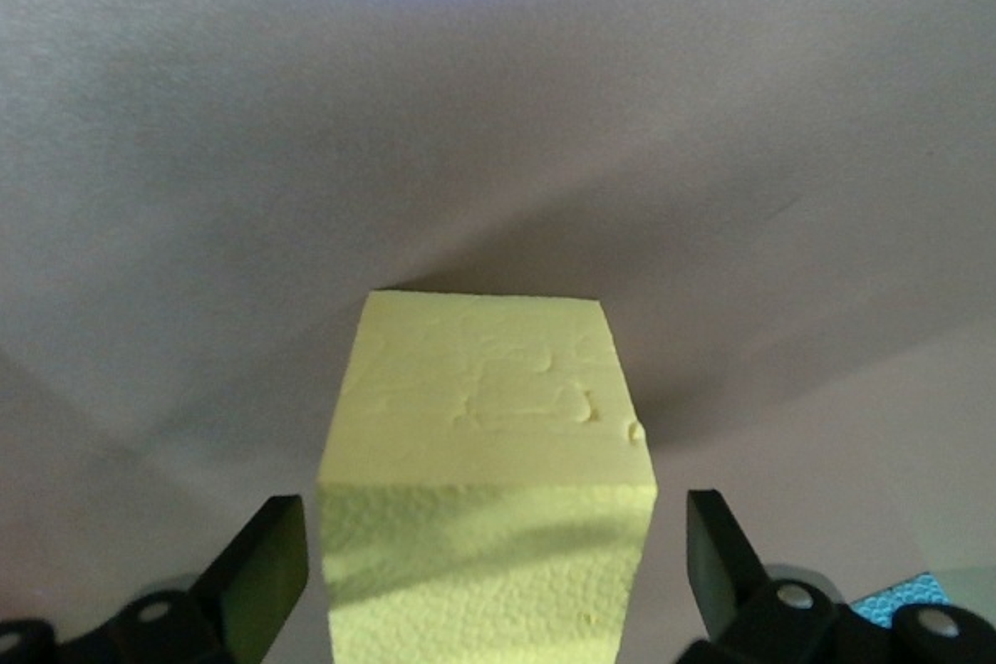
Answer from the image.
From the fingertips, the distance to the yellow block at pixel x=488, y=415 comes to 49 mm.
